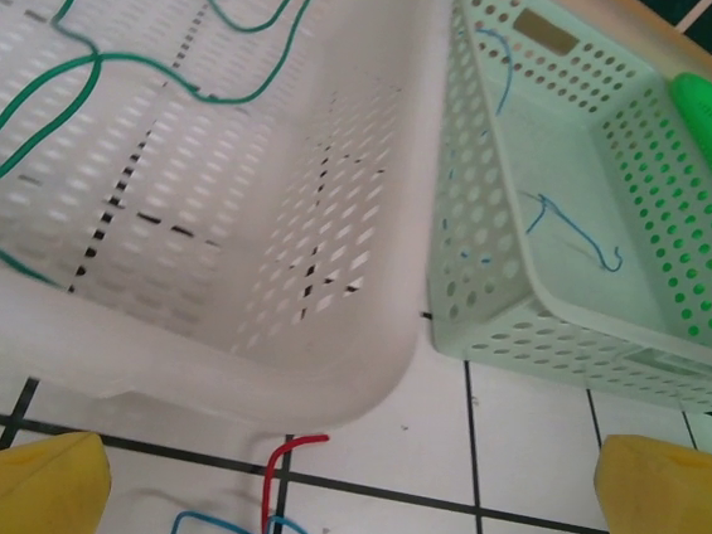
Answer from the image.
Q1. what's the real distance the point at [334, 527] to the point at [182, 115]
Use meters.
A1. 0.216

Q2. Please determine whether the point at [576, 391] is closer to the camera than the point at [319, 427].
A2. nope

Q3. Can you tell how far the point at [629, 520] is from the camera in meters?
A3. 0.085

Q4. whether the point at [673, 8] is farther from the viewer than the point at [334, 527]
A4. yep

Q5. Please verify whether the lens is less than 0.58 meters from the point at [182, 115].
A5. yep

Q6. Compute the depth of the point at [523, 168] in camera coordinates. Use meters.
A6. 0.424

